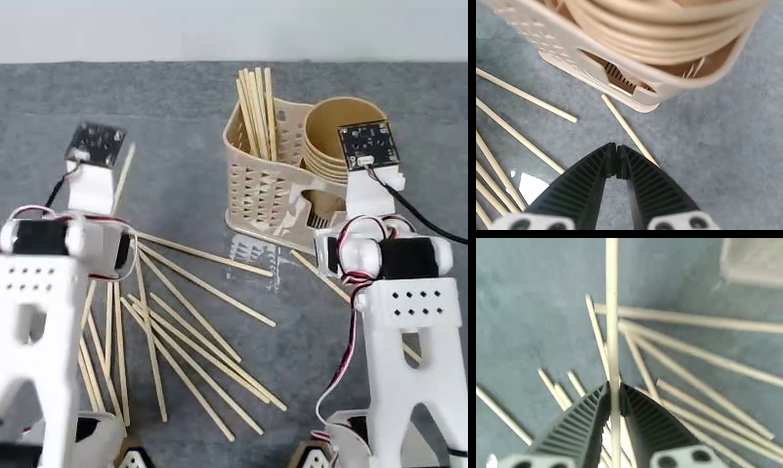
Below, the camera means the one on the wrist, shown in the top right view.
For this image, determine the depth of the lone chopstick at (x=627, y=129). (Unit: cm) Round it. 23 centimeters
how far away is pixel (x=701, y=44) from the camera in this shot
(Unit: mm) 68 millimeters
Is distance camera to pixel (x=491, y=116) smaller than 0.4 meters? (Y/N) Y
